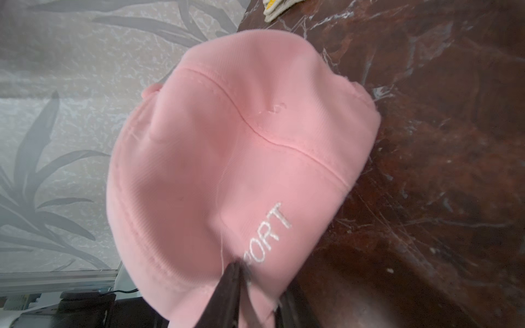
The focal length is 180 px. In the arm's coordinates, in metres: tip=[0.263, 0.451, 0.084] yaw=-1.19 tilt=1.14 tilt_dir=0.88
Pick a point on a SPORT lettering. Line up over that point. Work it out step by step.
SPORT lettering: at (268, 232)
Going straight down, the gripper lands at: (328, 268)
Offset right in the picture ≈ 0.015 m (as if seen from straight overhead; perspective puts the point's pixel left of the landing spot)
Offset up in the picture ≈ 0.016 m
Picture right, in the arm's axes = (cos(yaw), sin(yaw)) = (cos(-1.19), sin(-1.19)) = (0.372, -0.928)
Picture up, in the arm's axes = (-sin(yaw), cos(yaw)) = (0.928, 0.372)
Move = offset right * picture right + offset up * picture up = 0.015 * (0.372, -0.928) + 0.016 * (0.928, 0.372) = (0.020, -0.008) m
Goal = tip + move = (0.263, 0.451) + (0.020, -0.008) = (0.283, 0.443) m
Length of the move = sqrt(0.020^2 + (-0.008)^2) = 0.022 m
Lined up already (within 0.02 m)? 0.022 >= 0.02, so no
